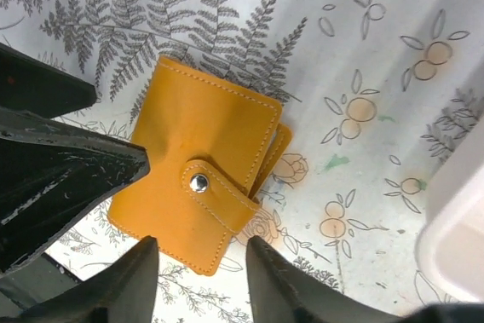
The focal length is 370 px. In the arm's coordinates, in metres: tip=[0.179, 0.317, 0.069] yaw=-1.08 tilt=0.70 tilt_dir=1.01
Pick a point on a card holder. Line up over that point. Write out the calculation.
Card holder: at (211, 135)
Where the gripper would land: (237, 211)
Gap right in the image ≈ -0.015 m
Gap up in the image ≈ 0.038 m
Image right, in the arm's axes = (cos(yaw), sin(yaw)) = (cos(-1.08), sin(-1.08)) = (0.471, -0.882)
Image up, in the arm's axes = (-sin(yaw), cos(yaw)) = (0.882, 0.471)
Move = gap right · image right + gap up · image up = -0.015 · (0.471, -0.882) + 0.038 · (0.882, 0.471) = (0.026, 0.031) m
Goal = tip + move = (0.179, 0.317) + (0.026, 0.031) = (0.205, 0.348) m
Length of the move = √(0.026² + 0.031²) = 0.040 m
Lined up already (within 0.02 m)? 0.040 ≥ 0.02, so no
